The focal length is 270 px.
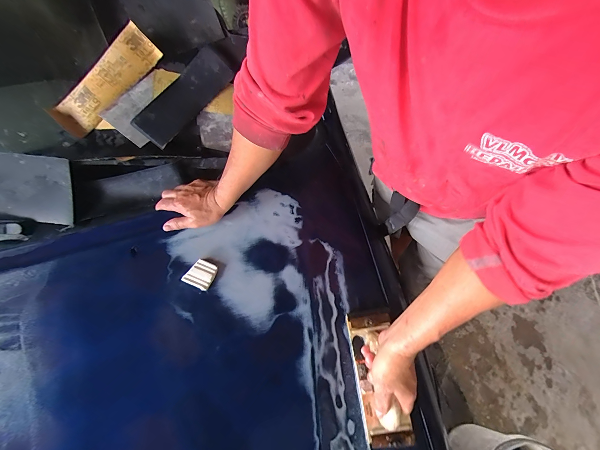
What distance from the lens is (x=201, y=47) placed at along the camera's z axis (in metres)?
0.593

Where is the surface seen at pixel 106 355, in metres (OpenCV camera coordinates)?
(-0.350, 0.236, 0.486)

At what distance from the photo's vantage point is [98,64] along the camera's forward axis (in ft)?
1.824

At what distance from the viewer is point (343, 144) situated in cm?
68.7

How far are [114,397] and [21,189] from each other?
485 mm

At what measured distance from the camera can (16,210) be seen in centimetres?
59.8

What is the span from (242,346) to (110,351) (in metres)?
0.237

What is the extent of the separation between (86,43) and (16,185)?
0.339 m

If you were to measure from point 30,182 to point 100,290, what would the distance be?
11.55 inches

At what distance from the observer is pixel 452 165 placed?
1.021 ft

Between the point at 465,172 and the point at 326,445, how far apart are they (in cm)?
49.4

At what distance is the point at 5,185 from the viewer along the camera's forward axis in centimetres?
58.6

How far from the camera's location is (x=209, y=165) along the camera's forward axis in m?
0.598

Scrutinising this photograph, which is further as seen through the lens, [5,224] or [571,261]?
[5,224]

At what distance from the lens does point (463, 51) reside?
0.188 m

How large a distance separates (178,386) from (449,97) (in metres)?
0.568

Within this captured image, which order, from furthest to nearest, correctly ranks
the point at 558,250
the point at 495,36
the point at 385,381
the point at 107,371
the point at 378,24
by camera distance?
the point at 107,371
the point at 385,381
the point at 558,250
the point at 378,24
the point at 495,36

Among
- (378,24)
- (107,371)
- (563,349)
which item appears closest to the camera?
(378,24)

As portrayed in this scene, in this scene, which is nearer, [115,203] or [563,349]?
[115,203]

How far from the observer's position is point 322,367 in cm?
50.0

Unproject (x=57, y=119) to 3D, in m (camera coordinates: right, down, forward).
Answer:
(-0.520, -0.227, 0.577)

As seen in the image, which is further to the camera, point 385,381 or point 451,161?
point 385,381

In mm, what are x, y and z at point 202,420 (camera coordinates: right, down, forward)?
(-166, 335, 462)
